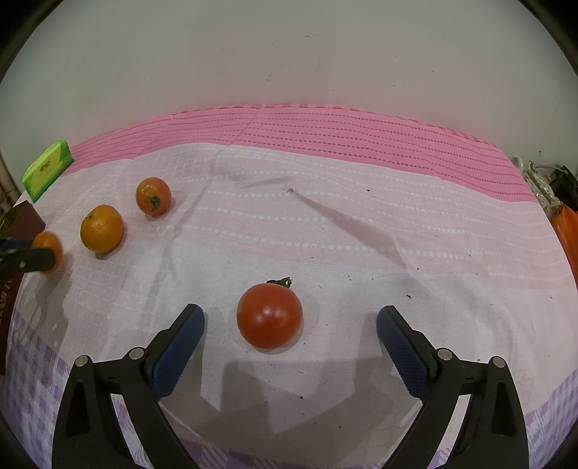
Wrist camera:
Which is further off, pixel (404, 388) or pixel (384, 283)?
Pixel (384, 283)
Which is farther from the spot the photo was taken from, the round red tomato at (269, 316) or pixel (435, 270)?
Pixel (435, 270)
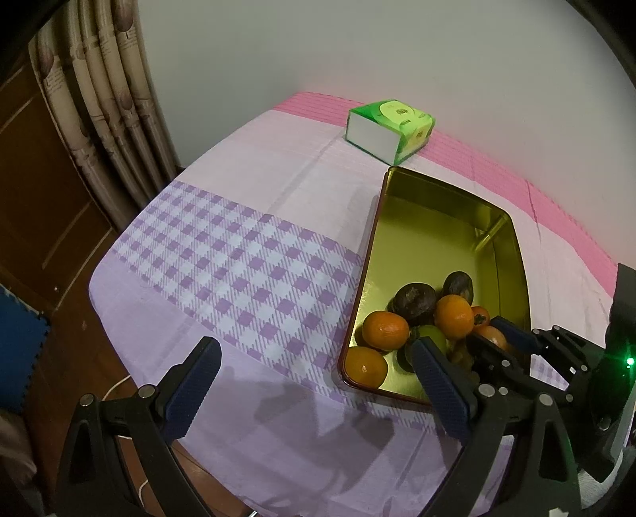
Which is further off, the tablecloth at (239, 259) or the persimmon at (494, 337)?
The tablecloth
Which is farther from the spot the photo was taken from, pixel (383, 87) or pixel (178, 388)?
Pixel (383, 87)
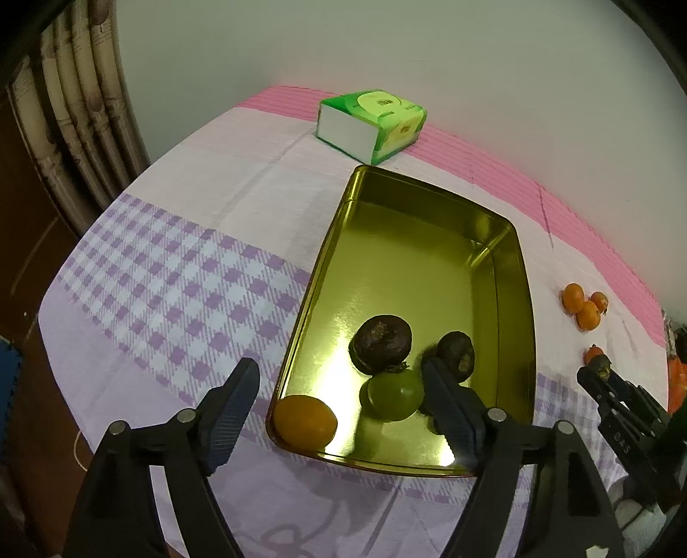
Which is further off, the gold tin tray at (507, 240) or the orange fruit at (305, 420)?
The gold tin tray
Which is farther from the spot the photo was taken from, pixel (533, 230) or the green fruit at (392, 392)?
Pixel (533, 230)
